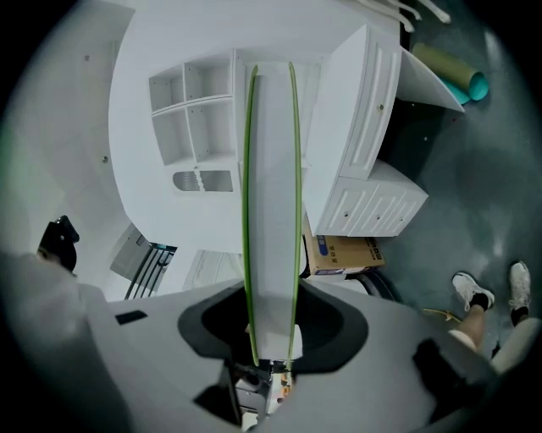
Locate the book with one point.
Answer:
(271,185)

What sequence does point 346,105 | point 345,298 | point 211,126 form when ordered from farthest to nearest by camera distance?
point 211,126, point 346,105, point 345,298

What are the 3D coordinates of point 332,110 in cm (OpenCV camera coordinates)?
(28.5, -50.5, 47.5)

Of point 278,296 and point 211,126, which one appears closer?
point 278,296

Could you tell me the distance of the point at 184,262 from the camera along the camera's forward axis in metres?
2.082

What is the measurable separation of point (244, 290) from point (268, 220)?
5.7cm

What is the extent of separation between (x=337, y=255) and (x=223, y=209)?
1.275m

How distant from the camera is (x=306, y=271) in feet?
3.698

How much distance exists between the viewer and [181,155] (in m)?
0.980

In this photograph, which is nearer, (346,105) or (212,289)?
(212,289)

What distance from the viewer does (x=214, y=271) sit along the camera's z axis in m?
2.924

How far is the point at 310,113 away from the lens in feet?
2.533

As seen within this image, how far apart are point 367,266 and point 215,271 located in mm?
3197

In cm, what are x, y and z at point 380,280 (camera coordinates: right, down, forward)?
(96.8, 58.1, 87.2)

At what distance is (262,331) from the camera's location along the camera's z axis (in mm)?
89

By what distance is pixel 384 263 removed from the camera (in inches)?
34.61

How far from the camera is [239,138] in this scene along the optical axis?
2.514ft

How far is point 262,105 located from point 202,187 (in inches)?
40.98
